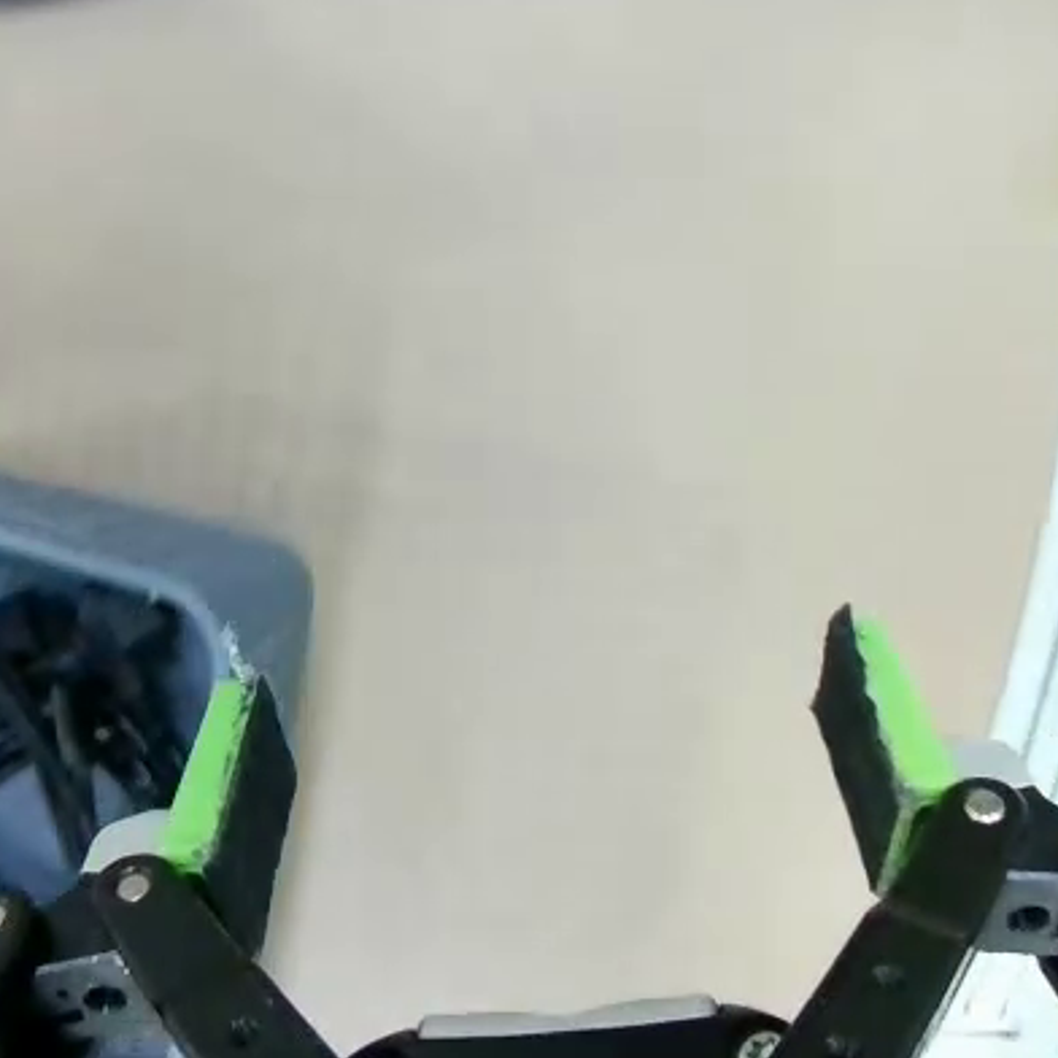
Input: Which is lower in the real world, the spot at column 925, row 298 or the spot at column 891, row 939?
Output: The spot at column 925, row 298 is lower.
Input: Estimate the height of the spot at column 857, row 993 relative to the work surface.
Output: Its height is 29.1 cm.
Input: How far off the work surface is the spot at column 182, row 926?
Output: It's 27.9 cm up.
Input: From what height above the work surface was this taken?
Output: The camera is at 36.1 cm.
